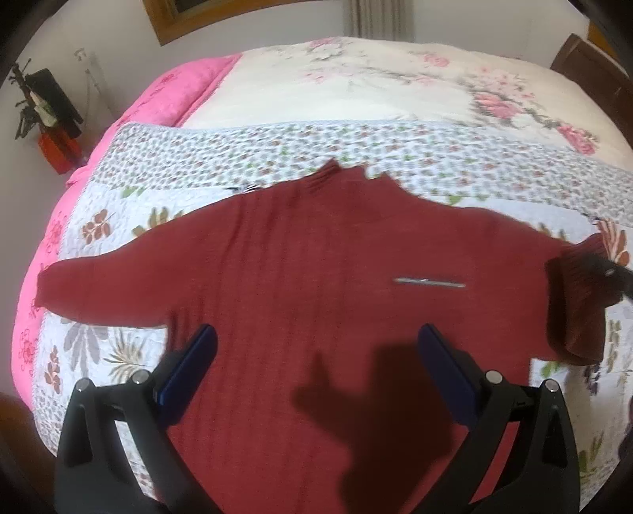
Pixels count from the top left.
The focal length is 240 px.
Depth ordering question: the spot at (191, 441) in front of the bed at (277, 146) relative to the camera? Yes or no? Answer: Yes.
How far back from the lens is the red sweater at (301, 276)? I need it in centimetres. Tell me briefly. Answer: Roughly 26.7 centimetres from the viewpoint.
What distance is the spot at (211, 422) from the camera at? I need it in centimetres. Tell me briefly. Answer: Maybe 21.2 centimetres.
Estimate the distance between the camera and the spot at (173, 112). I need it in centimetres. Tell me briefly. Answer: About 45.6 centimetres from the camera.
